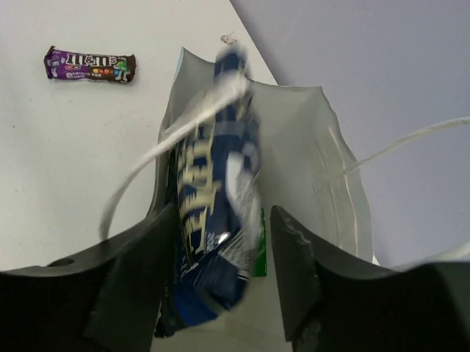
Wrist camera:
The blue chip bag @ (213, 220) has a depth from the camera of 128 millimeters.
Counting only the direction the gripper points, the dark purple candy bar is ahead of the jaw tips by 335 millimeters.
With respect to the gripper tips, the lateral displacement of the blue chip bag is 3 millimeters left.
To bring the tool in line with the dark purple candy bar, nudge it left.
